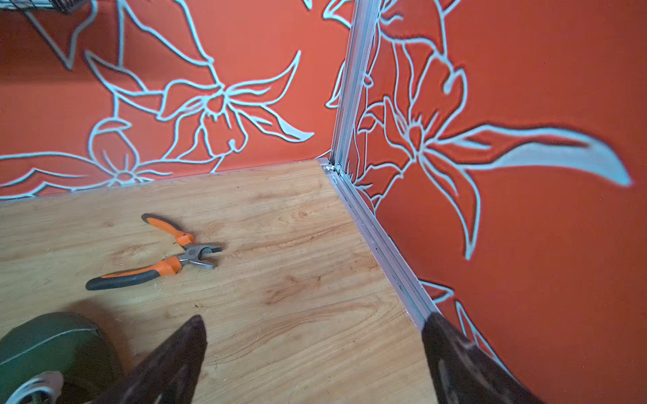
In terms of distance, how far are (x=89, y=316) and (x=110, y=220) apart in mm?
157

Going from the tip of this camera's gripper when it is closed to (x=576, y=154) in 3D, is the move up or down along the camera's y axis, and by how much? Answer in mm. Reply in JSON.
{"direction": "up", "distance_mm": 85}

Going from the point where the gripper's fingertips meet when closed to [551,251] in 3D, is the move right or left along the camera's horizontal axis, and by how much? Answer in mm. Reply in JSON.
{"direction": "right", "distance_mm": 227}

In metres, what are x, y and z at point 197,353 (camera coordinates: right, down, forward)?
(-0.047, 0.058, 0.090)

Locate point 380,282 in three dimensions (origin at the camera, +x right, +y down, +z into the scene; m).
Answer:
(0.097, 0.121, 0.348)

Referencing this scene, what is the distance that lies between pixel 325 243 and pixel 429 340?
0.30 metres

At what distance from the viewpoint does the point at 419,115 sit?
347 mm

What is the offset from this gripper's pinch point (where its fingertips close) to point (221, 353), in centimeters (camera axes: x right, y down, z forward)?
(-11.1, 11.8, 16.7)

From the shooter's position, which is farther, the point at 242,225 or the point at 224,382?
the point at 242,225

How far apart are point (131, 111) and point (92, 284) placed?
0.27m

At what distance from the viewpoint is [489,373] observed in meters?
0.07

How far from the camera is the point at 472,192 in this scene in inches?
11.25

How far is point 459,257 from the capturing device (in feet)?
1.05

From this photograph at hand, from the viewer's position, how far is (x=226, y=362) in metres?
0.26

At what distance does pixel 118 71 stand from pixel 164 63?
0.229 feet

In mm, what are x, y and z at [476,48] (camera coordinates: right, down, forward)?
(180, -156, 254)

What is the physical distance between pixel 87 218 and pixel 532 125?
0.61 meters

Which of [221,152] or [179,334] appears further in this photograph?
[221,152]

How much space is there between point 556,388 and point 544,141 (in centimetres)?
23.5

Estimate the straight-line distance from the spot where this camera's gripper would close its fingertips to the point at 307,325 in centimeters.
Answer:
22.4

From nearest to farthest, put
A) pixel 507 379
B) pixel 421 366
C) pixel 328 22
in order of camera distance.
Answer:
pixel 507 379 → pixel 421 366 → pixel 328 22

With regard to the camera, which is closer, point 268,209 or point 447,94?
point 447,94

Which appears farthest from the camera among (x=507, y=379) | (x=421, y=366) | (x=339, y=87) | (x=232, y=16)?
(x=339, y=87)

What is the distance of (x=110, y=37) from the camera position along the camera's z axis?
0.35m

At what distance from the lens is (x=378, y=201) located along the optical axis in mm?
484

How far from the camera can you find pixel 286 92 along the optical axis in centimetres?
48.5

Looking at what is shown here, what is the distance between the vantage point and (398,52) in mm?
369
